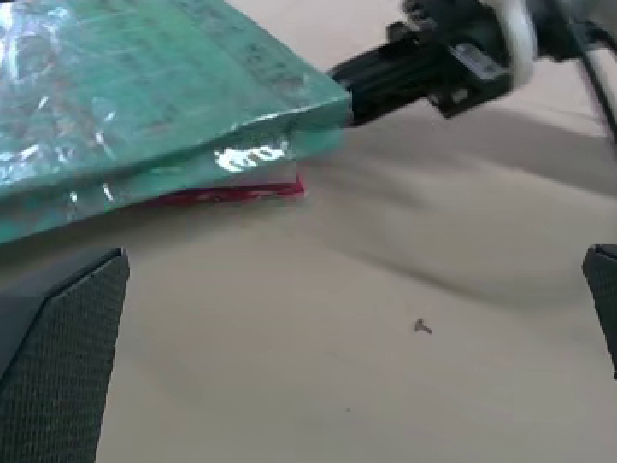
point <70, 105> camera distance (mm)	293
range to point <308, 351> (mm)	245
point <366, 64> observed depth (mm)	345
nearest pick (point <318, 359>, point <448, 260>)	point <318, 359>
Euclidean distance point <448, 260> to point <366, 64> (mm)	116
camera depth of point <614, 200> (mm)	338
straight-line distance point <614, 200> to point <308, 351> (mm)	188
